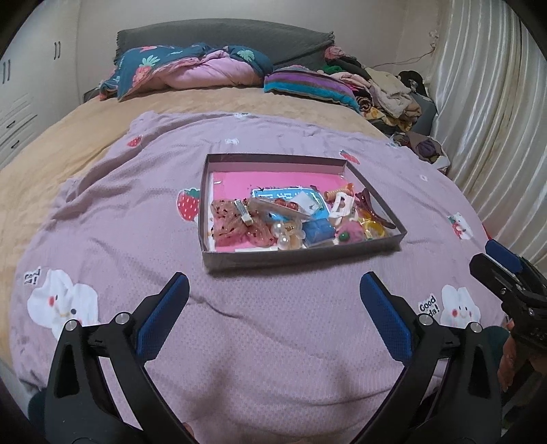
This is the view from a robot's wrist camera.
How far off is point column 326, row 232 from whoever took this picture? Point column 326, row 232 appears at a camera distance of 11.0 inches.
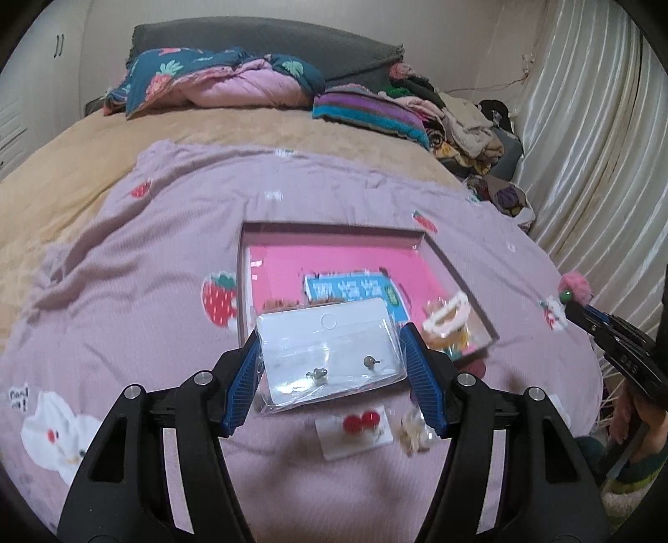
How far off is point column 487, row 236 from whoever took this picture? Point column 487, row 236 appears at a camera distance of 22.1 inches.
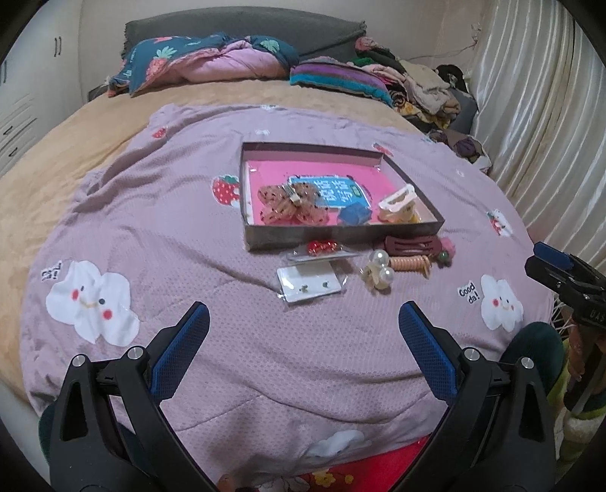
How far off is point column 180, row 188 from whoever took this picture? Point column 180, row 188 appears at a camera distance of 12.8 inches.
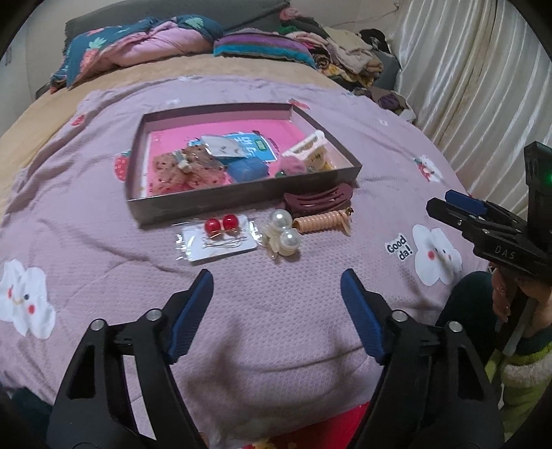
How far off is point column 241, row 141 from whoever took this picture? Point column 241, row 141 appears at a camera distance of 12.6 inches.
